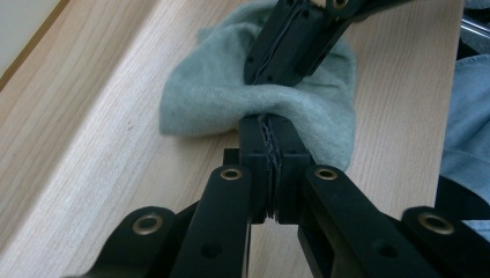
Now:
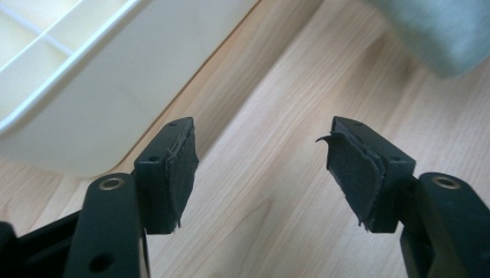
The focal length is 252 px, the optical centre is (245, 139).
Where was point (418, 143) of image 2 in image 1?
hidden
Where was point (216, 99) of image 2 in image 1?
[36, 127]
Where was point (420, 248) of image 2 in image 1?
on the gripper
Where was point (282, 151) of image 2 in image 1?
[141, 186]
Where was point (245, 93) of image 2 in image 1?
[80, 111]
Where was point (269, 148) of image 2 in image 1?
[123, 187]
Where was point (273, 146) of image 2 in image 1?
[127, 182]
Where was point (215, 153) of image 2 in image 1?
[42, 211]
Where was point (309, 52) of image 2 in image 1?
[165, 39]
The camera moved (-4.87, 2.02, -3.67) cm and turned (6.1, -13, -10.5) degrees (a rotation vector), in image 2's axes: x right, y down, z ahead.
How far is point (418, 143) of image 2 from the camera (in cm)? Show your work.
In image 1: hidden, so can't triangulate
Depth by eye: about 15.3 cm
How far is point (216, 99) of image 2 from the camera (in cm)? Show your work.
In image 1: (36, 127)
Lens distortion: small
Without the rotation = (36, 127) rotated by (-6.1, 13, 10.5) degrees = (121, 126)
Parallax in x = 121 - 216 = -95 px
Pixels from centre = 121 - 245 = -124 px
Depth = (focal length * move right - pixels from centre * move ahead) / parallax = (252 * (-4.87) - (-124) * (-3.67)) / (-95) = (-1227.24 - 455.08) / (-95) = -1682.32 / (-95) = 17.7 cm
